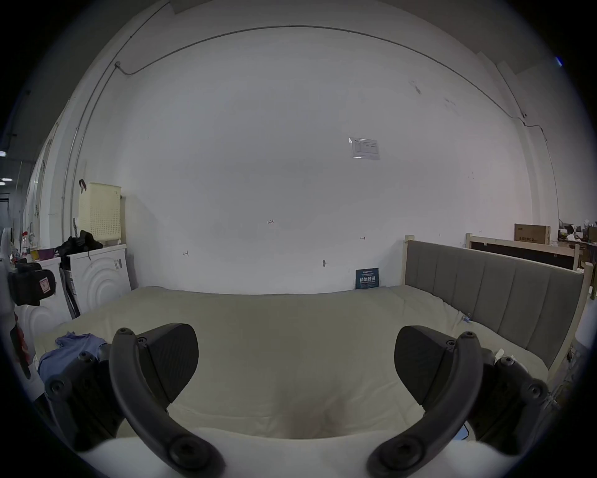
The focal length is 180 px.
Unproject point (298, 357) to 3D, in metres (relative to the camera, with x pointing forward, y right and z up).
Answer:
(0.501, 0.001, -0.391)

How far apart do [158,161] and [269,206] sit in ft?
3.457

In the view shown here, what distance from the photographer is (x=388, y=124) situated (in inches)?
43.35

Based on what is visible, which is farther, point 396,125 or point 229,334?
point 396,125

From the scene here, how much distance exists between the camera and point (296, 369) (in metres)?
0.446

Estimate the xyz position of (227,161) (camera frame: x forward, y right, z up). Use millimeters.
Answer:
(1084, -490, 538)

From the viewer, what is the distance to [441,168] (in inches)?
45.02

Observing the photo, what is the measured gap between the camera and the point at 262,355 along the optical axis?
510 millimetres

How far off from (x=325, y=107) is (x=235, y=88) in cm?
74.7

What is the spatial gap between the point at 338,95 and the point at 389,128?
481 millimetres

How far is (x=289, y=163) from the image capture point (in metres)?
1.105

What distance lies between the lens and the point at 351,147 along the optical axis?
3.648 ft

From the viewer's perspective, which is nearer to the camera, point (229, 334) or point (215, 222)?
point (229, 334)

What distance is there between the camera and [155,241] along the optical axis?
1.107m

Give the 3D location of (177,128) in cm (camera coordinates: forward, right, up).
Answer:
(103.5, -99.3, 91.2)

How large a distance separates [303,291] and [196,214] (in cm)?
92.9

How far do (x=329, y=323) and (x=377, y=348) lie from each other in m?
0.257

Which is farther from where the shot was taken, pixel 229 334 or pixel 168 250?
pixel 168 250

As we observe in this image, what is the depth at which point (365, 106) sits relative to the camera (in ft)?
3.552

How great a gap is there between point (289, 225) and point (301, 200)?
179 millimetres

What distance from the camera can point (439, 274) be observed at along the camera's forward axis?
2.399 ft
